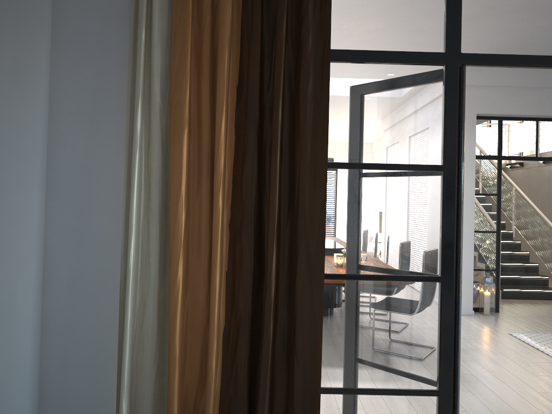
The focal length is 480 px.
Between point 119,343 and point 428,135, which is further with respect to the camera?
point 428,135

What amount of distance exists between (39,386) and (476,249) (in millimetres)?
5953

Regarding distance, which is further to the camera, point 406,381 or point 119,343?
point 406,381

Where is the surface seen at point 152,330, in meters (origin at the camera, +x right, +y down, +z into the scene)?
(-0.49, 0.54, 1.89)

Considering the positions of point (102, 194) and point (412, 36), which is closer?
point (102, 194)

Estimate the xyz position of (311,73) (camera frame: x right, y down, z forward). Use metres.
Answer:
(0.14, -0.47, 1.86)

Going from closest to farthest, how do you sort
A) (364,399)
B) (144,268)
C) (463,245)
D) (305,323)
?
(305,323), (144,268), (364,399), (463,245)

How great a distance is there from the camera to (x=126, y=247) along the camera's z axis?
6.31ft

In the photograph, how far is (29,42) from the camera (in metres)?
1.81

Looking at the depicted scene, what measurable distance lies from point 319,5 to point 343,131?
0.58 meters

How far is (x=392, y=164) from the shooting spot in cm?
221

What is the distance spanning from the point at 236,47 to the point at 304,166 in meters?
0.57

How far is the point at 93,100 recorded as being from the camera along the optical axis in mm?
1985

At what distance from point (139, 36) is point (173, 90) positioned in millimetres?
253

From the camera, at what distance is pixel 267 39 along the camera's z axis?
1.94 meters

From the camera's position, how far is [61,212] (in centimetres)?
198

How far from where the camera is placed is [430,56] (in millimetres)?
2215

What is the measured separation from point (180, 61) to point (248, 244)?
77 centimetres

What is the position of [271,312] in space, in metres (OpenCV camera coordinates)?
(-0.02, 0.45, 1.82)

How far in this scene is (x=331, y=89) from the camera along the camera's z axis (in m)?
2.22

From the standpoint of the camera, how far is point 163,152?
192cm

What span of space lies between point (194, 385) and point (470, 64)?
1.86 metres

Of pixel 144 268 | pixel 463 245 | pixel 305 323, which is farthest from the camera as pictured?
pixel 463 245
